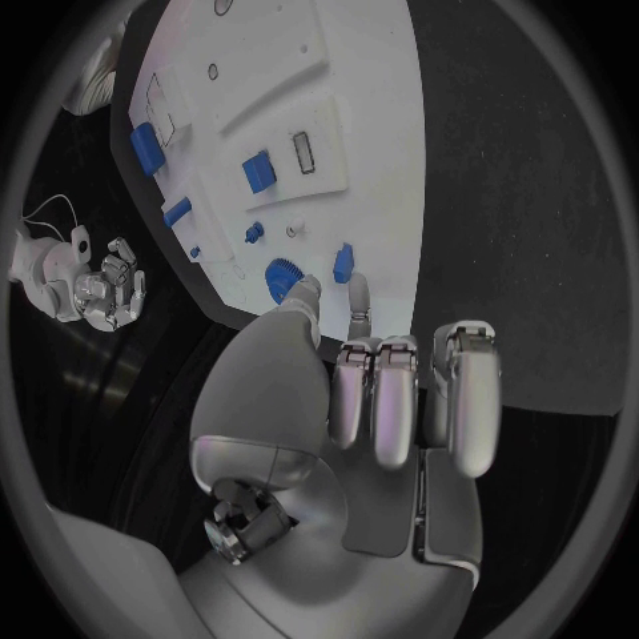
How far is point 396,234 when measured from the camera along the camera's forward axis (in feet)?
0.39

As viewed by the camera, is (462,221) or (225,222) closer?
(462,221)

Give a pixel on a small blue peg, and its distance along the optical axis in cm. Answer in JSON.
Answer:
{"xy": [345, 257], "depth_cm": 13.9}

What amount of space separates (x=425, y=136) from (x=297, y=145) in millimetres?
82

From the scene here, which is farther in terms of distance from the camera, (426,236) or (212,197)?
(212,197)

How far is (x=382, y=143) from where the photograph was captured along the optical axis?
0.08 metres

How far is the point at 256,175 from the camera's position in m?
0.11

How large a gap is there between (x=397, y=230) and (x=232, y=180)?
6.06 inches

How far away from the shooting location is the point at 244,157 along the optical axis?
119mm

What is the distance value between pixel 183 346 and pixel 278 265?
3.973ft

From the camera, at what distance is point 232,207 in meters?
0.17

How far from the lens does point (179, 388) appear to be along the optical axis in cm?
85.8

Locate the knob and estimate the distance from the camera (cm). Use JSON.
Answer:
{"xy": [281, 278], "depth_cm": 19.4}

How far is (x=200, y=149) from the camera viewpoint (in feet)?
0.44

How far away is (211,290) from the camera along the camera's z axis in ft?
1.25

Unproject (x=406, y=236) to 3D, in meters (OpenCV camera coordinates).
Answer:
(0.062, -0.049, 0.116)

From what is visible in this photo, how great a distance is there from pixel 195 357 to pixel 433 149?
130.7 cm

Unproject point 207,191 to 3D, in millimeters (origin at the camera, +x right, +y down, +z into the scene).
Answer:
(-140, -127, 170)
